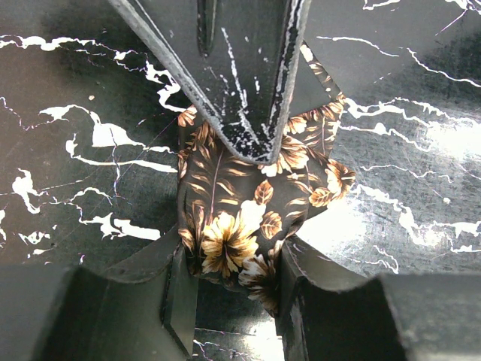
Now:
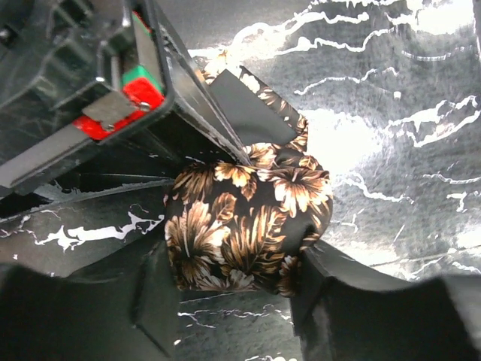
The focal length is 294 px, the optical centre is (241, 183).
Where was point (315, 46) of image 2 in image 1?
[389, 134]
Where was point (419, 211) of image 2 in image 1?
hidden
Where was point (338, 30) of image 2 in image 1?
[411, 128]
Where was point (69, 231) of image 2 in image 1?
[115, 220]
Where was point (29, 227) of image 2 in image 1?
[79, 203]
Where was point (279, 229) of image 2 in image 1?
hidden
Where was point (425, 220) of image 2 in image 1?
hidden
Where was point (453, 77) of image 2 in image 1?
out of view
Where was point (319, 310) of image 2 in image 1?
on the gripper
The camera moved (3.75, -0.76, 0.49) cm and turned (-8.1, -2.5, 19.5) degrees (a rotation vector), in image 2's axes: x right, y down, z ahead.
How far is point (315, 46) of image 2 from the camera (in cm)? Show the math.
Same point in image 1: (389, 134)
Lens distortion: small
With the camera's turn undone = (389, 134) rotated by (8.1, 2.5, -19.5) degrees = (379, 36)
Disparity in x = 379 - 315 = 64 px
Pixels from centre = 379 - 241 = 138 px
Depth = (focal length · move right - pixels from centre · move ahead) / disparity = (294 · 3.75 - 138 · 0.49) / 64 = (1102.5 - 67.62) / 64 = 1034.88 / 64 = 16.2 cm
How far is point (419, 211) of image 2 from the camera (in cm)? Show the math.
Same point in image 1: hidden, so can't triangulate
Depth by eye ≈ 16.4 cm
